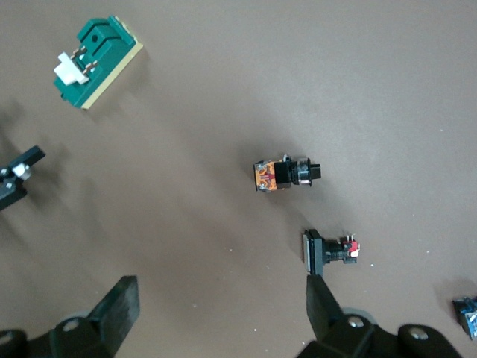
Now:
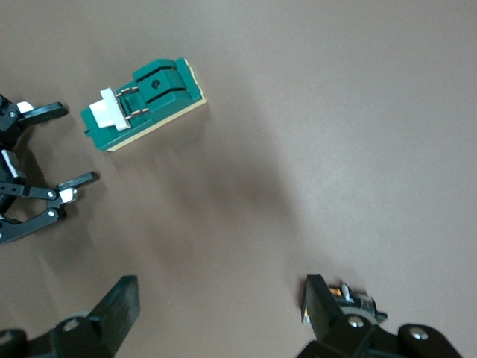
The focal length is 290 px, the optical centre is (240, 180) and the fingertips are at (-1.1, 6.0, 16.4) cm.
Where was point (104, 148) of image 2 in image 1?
[77, 104]
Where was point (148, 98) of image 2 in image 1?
[93, 51]
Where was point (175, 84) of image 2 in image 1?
[109, 35]
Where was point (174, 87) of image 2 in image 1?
[108, 37]
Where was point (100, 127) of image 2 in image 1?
[67, 84]
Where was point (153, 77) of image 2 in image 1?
[91, 33]
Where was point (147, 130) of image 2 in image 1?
[106, 81]
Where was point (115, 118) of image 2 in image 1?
[75, 74]
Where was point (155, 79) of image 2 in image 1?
[93, 35]
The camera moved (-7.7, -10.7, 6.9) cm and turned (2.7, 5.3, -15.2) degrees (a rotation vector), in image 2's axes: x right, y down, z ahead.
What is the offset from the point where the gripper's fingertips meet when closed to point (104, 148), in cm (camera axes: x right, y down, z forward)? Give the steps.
Match in image 1: (77, 104)
Lens distortion: small
With the camera's turn undone = (77, 104) rotated by (-2.7, -5.3, 15.2) degrees = (68, 70)
Parallax in y = 70 - 148 = -78 px
Pixels from centre = 70 - 180 = -110 px
Depth = (focal length * move down - pixels from centre * move ahead) / parallax = (290 * (-10.7) - (-110) * 6.9) / (-78) = (-3103 - (-759)) / (-78) = -2344 / (-78) = 30.1 cm
Right of the camera: about -14.2 cm
Down from the camera: about -3.4 cm
Offset = (right, down, depth) - fingertips = (-14.2, -3.4, 30.1) - (-1.1, 6.0, 16.4) = (-13.1, -9.4, 13.7) cm
Between the fingers? no
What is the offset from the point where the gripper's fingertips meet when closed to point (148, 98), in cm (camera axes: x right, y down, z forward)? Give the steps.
Match in image 1: (93, 51)
Lens distortion: small
With the camera's turn undone = (93, 51) rotated by (-2.7, -5.3, 15.2) degrees = (101, 23)
Parallax in y = 23 - 98 = -75 px
Pixels from centre = 23 - 180 = -157 px
Depth = (focal length * move down - pixels from centre * move ahead) / parallax = (290 * (-10.7) - (-157) * 6.9) / (-75) = (-3103 - (-1083.3)) / (-75) = -2019.7 / (-75) = 26.9 cm
Right of the camera = (x - centre x) * depth / focal length = (148 - 240) * 26.9 / 290 = -8.5 cm
Down from the camera = (y - centre y) * depth / focal length = (98 - 180) * 26.9 / 290 = -7.6 cm
Offset = (right, down, depth) - fingertips = (-8.5, -7.6, 26.9) - (-1.1, 6.0, 16.4) = (-7.4, -13.6, 10.5) cm
Between the fingers? no
